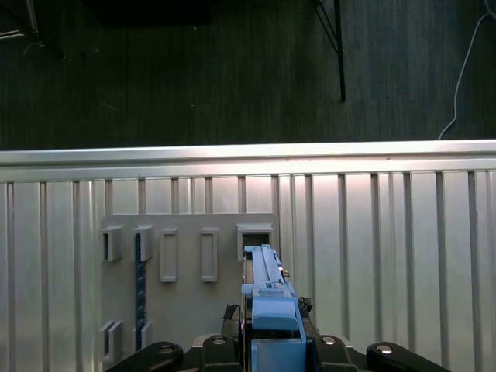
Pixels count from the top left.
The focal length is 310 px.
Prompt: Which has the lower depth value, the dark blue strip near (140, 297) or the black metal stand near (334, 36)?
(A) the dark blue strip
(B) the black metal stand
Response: A

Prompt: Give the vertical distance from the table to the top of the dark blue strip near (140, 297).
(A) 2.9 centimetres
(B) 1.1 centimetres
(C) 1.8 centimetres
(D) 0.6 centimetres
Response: A

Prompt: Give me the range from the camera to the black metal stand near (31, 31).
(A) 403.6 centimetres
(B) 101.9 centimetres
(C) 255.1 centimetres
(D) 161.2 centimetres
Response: B

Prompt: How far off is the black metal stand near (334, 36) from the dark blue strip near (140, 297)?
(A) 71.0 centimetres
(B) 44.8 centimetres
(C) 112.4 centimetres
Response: C

